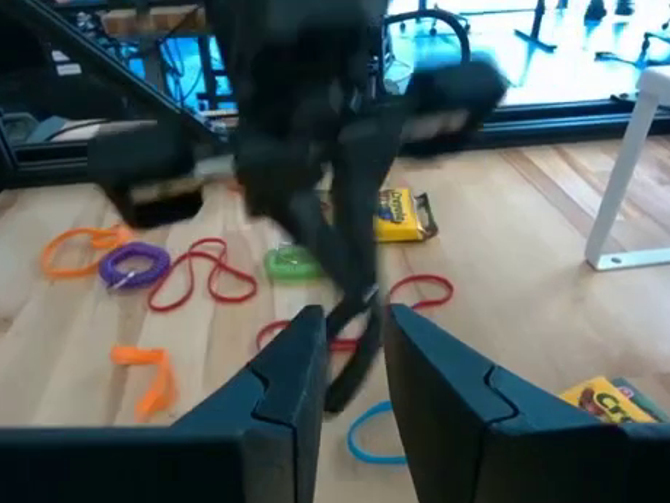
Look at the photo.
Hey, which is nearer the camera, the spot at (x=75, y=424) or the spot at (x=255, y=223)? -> Pretty sure it's the spot at (x=75, y=424).
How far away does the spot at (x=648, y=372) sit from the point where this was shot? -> Close to 27 centimeters.
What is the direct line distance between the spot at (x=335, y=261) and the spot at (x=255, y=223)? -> About 22 centimeters, straight-line.
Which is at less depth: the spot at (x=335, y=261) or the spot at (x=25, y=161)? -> The spot at (x=335, y=261), it seems.
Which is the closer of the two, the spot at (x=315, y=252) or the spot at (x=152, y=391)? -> Pretty sure it's the spot at (x=315, y=252).
